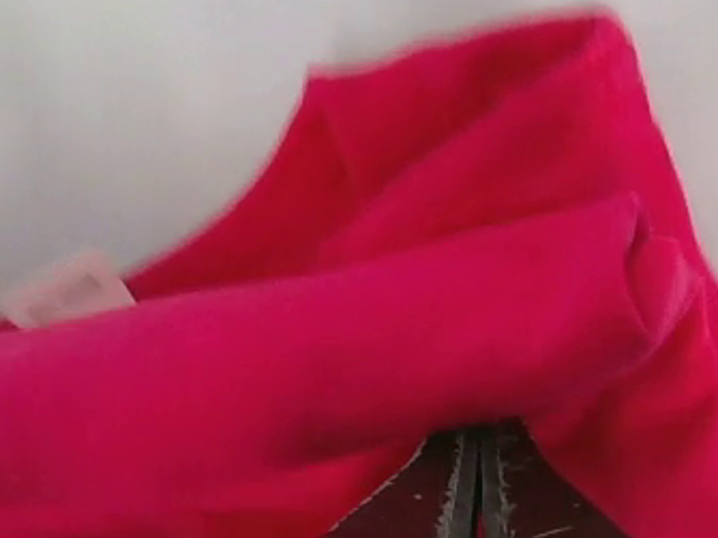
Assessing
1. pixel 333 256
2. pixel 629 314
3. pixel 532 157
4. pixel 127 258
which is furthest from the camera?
pixel 127 258

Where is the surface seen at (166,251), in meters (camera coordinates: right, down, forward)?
(-0.042, -0.004, 0.196)

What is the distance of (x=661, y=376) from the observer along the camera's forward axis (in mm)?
139

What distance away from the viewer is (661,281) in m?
0.128

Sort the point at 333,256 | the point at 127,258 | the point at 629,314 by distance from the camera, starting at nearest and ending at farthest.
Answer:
the point at 629,314 → the point at 333,256 → the point at 127,258

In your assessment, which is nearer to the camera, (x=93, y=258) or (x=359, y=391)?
(x=359, y=391)

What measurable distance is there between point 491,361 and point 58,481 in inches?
3.10

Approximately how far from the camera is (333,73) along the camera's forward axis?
0.557 ft

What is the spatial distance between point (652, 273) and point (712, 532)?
0.048 metres

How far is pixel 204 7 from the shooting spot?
7.40 inches

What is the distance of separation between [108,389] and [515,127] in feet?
0.271

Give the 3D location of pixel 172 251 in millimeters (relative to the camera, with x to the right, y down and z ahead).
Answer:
(-40, -3, 192)

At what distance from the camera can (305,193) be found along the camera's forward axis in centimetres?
17.9

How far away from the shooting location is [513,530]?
0.082m

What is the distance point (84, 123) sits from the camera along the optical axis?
0.200 metres

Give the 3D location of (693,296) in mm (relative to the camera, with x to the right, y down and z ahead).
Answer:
(58, 5, 138)

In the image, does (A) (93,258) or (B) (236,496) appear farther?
(A) (93,258)

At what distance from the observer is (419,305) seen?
12.9 cm

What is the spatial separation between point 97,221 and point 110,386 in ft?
0.221

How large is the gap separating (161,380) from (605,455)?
0.250 ft

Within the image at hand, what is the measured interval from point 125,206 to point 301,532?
8.4 centimetres

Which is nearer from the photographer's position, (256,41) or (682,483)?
(682,483)

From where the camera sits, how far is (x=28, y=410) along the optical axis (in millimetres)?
149
